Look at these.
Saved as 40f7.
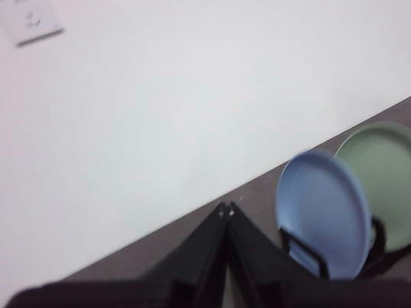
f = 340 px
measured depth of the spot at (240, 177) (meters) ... 0.869
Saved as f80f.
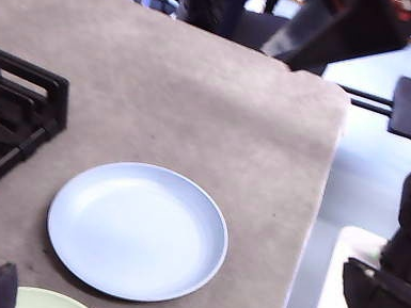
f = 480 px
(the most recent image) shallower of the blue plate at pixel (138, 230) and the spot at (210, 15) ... blue plate at pixel (138, 230)
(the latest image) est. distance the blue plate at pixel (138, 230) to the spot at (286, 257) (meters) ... 0.179
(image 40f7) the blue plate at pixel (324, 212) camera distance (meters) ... 0.492
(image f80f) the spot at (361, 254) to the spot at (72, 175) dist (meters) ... 0.373
